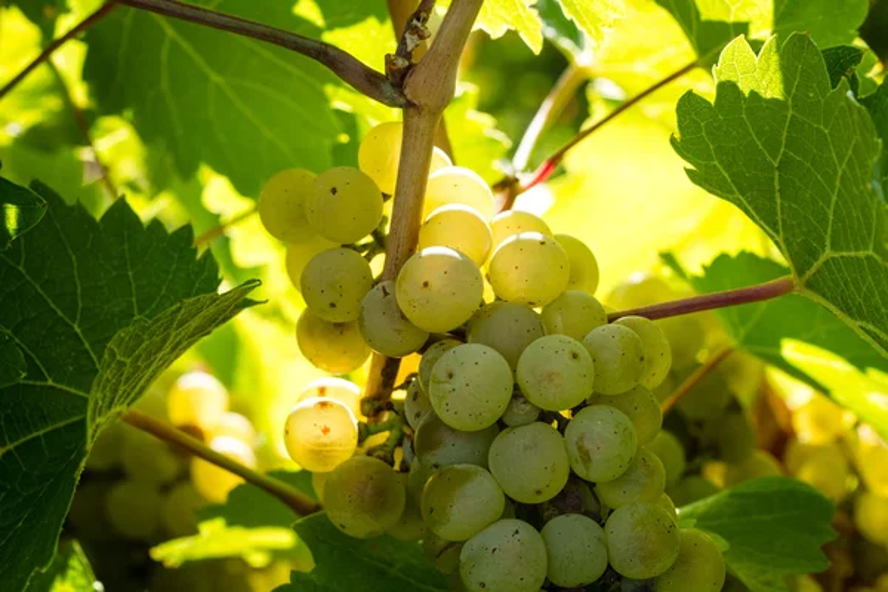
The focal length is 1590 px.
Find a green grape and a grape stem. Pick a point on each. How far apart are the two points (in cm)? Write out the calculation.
Green grape: at (438, 289), depth ≈ 24.5 cm
Grape stem: at (222, 461), depth ≈ 30.4 cm
Gap across the image ≈ 5.3 cm
Depth gap = 30.4 - 24.5 = 5.9 cm
Straight-line distance = √(gap across the image² + depth gap²) = √(5.3² + 5.9²) = 7.9 cm
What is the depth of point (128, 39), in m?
0.363
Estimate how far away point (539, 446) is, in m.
0.241
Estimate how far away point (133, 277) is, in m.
0.300
